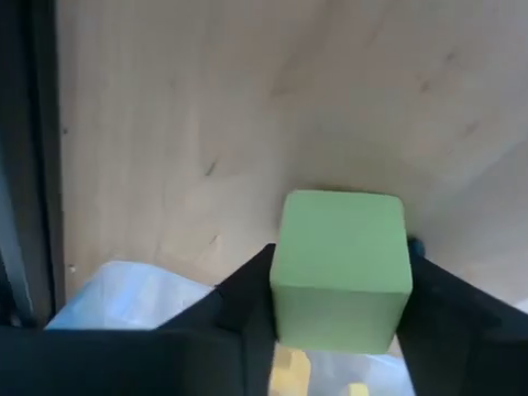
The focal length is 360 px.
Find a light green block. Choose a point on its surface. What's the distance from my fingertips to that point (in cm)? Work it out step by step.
Where the fingertips would meet: at (333, 264), depth ≈ 11.0 cm
Light green block: at (339, 273), depth ≈ 7.9 cm
Ahead = object depth − fingertip depth = 7.9 − 11.0 = -3.1 cm
Right of the fingertips ≈ -0.2 cm
Down from the fingertips ≈ -0.3 cm
Distance = √(ahead² + right² + down²) = √((-3.1)² + (-0.2)² + (-0.3)²) = 3.1 cm
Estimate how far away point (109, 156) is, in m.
0.100
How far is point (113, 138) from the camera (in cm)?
9.2
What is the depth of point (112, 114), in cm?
8.7
